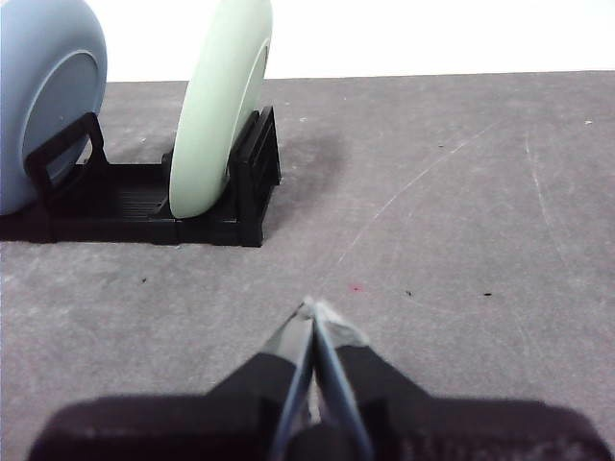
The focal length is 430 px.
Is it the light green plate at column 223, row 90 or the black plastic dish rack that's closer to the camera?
the light green plate
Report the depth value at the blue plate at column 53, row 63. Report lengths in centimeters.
31.9 cm
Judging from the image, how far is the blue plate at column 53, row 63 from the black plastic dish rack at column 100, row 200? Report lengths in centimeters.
14.1 cm
